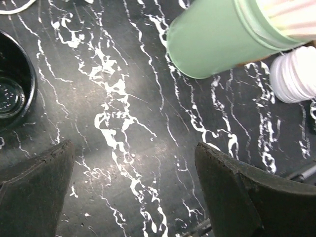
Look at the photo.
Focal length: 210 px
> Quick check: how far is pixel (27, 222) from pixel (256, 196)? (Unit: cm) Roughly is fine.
9 cm.
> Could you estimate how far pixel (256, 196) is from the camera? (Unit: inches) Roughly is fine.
3 in.
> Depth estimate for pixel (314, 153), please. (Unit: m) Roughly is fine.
0.45 m.
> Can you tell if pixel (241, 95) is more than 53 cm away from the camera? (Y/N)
N.
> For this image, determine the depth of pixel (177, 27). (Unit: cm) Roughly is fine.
30 cm.
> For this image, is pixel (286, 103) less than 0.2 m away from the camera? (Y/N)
N.
